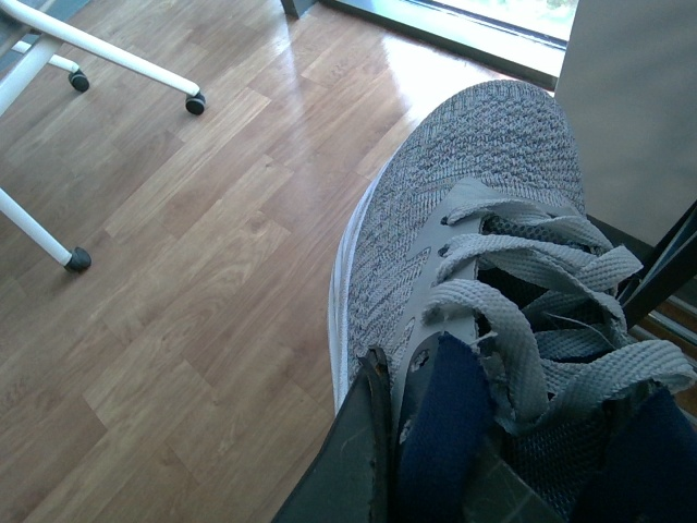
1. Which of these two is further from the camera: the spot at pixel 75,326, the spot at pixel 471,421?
In terms of distance to the camera, between the spot at pixel 75,326 and the spot at pixel 471,421 the larger belongs to the spot at pixel 75,326.
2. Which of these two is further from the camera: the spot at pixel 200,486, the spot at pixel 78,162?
In terms of distance to the camera, between the spot at pixel 200,486 and the spot at pixel 78,162 the larger belongs to the spot at pixel 78,162.
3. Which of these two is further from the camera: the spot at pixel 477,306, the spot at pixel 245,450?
In terms of distance to the camera, between the spot at pixel 477,306 and the spot at pixel 245,450 the larger belongs to the spot at pixel 245,450.
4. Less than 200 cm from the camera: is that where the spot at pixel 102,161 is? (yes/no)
Yes
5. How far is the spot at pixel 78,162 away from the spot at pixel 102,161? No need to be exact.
Going straight from the spot at pixel 78,162 to the spot at pixel 102,161 covers 7 cm.
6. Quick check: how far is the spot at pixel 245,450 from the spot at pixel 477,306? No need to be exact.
Straight-line distance, the spot at pixel 245,450 to the spot at pixel 477,306: 73 cm.
